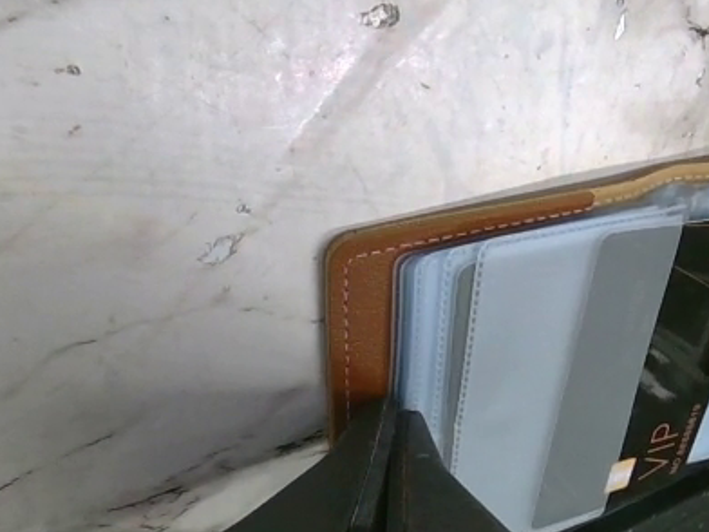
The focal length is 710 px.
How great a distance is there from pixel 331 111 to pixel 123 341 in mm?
50

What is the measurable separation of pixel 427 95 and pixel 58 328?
69 mm

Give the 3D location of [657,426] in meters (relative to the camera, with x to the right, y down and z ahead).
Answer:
(0.081, 0.043, 0.181)

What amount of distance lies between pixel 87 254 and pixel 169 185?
0.051 feet

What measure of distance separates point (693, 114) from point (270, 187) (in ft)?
0.32

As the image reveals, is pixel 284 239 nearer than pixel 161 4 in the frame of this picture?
No

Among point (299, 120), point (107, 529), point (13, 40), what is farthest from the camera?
point (107, 529)

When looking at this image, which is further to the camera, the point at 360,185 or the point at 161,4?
the point at 360,185

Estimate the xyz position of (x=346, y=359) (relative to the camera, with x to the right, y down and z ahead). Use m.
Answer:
(-0.001, 0.018, 0.138)

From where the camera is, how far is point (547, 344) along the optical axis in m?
0.15

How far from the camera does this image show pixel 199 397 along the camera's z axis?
5.08 inches

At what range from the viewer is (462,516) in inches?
3.30

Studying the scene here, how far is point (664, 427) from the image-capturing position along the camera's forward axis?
0.598ft

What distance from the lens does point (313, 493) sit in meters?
0.09

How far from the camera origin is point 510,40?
0.12m

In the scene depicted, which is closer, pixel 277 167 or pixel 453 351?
pixel 277 167

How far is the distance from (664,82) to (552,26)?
0.04 meters

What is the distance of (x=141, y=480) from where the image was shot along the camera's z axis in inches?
5.18

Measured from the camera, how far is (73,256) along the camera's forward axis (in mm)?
107

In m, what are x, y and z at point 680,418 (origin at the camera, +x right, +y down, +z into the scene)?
(0.089, 0.042, 0.184)

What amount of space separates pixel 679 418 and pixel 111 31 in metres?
0.16

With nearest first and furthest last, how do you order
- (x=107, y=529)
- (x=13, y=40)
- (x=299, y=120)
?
(x=13, y=40) → (x=299, y=120) → (x=107, y=529)

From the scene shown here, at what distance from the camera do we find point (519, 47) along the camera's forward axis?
0.12m
